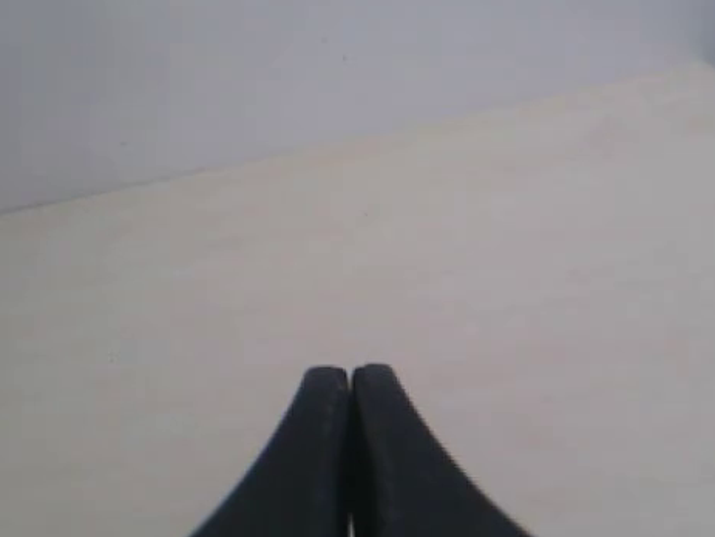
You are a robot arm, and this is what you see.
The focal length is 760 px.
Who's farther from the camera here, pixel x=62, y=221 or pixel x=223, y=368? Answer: pixel x=62, y=221
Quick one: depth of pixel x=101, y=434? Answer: 0.426 m
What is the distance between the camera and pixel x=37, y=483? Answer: 0.404 m
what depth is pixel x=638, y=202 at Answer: 0.534 m
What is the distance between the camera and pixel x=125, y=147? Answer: 0.669 m
